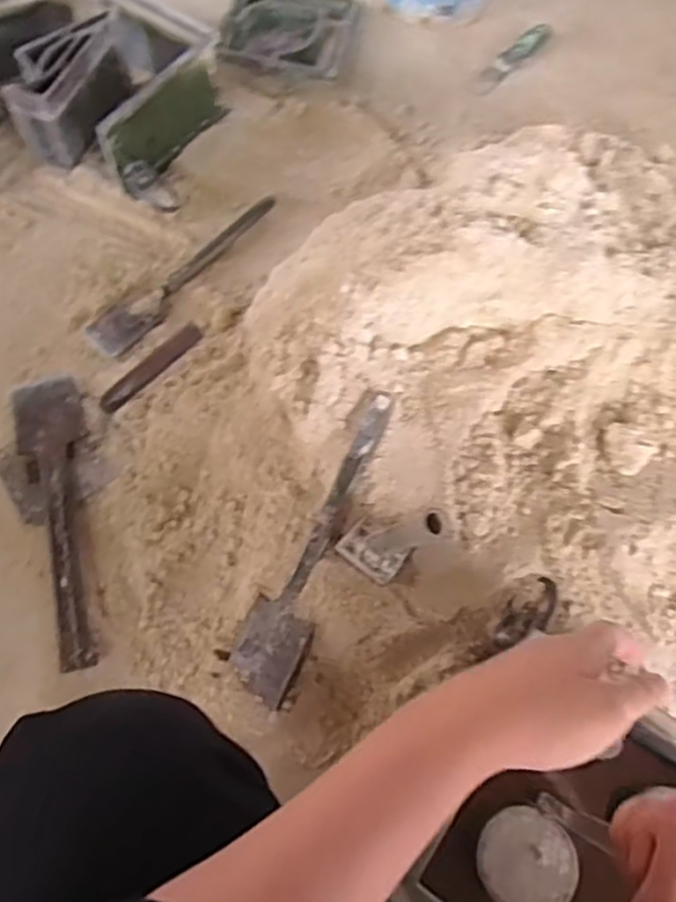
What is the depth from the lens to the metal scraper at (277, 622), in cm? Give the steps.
Edges: (392, 395), (246, 689)
Physical span across the line of sight ~ 32.5 cm
Span in the image = sqrt((392 - 246)**2 + (689 - 395)**2) = 328 px
Focal length ~ 710 px
Distance = focal length * physical span / span in the image = 710 * 32.5 / 328 = 70.4 cm
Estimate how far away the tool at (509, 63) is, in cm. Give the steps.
Edges: (477, 89), (550, 26)
Physical span across the line of sight ~ 14.3 cm
Span in the image = sqrt((550 - 477)**2 + (89 - 26)**2) = 96 px
Distance = focal length * physical span / span in the image = 710 * 14.3 / 96 = 105.8 cm
